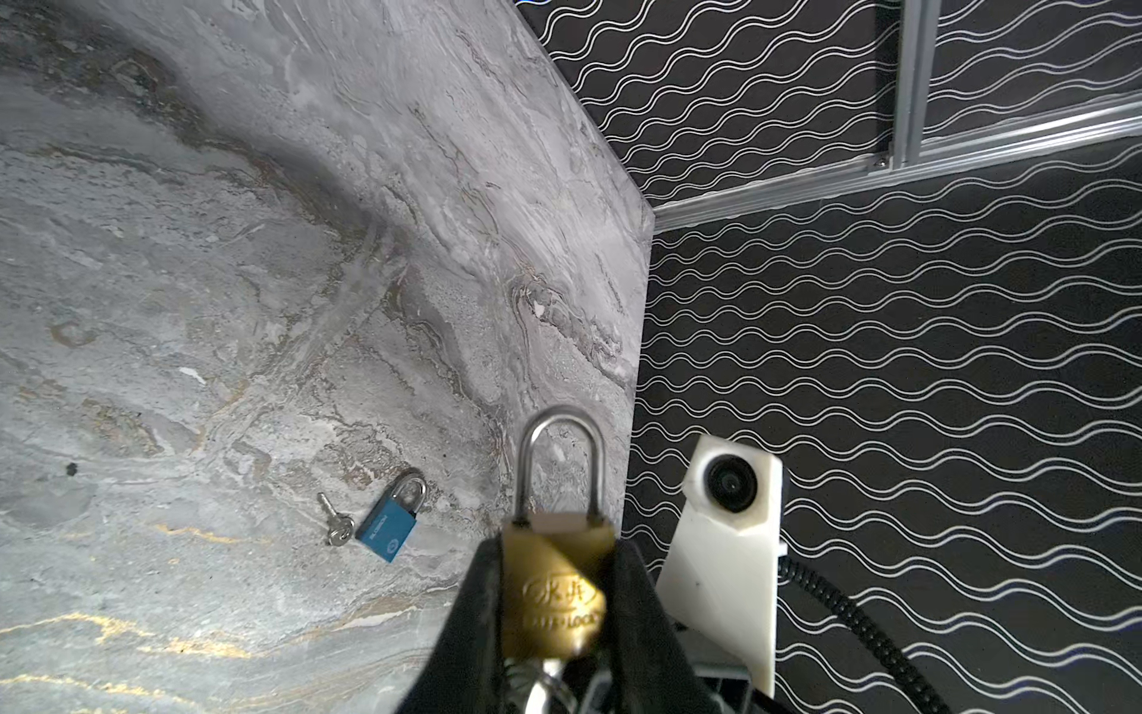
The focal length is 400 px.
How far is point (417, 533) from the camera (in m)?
0.35
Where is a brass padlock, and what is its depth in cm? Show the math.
Pixel: (557, 546)
Opposite edges: (502, 532), (614, 533)
Span in pixels = sqrt((614 - 502)^2 + (533 - 532)^2) = 112 px
Actual span ≈ 2.4 cm
Distance = focal length * actual span / span in pixels = 400 * 2.4 / 112 = 8.6 cm
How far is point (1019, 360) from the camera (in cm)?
46.6
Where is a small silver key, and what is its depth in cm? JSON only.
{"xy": [342, 526], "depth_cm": 30.3}
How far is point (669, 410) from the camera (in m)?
0.72
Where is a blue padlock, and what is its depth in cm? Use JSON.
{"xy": [390, 522], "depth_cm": 32.1}
